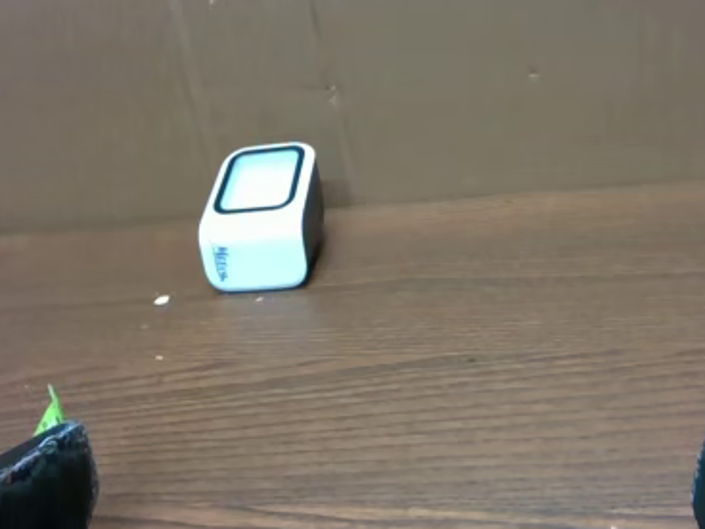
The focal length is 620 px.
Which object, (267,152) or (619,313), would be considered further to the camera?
(267,152)

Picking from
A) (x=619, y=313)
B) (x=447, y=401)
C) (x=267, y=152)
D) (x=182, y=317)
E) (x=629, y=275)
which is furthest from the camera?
(x=267, y=152)

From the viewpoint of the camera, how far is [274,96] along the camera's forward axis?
24.30 inches

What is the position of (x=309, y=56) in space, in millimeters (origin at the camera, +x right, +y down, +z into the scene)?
(-41, -200, 590)

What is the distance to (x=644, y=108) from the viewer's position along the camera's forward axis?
545mm

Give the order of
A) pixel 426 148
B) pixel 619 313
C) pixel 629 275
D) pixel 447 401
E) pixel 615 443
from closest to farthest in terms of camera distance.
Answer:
pixel 615 443 < pixel 447 401 < pixel 619 313 < pixel 629 275 < pixel 426 148

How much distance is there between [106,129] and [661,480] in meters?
0.613

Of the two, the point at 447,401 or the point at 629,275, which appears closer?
the point at 447,401

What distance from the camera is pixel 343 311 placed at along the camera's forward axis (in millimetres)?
479

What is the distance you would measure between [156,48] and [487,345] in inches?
17.49

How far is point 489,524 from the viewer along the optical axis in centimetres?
29.4

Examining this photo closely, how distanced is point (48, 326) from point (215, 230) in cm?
16.5

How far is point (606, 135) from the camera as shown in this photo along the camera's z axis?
564 mm

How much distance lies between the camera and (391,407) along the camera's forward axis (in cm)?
37.7

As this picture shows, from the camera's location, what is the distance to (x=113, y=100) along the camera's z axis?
657mm

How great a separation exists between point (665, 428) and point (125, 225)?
1.943 ft

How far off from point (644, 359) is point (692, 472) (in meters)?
0.087

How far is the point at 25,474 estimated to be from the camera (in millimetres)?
83

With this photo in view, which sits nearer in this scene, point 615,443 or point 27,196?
point 615,443

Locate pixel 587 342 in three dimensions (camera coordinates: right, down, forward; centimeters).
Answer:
(15.1, 5.0, 39.4)

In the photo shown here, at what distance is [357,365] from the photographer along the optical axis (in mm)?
419

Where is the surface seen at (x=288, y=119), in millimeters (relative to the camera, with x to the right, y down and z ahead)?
(-64, -146, 625)

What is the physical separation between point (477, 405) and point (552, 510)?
0.081 meters
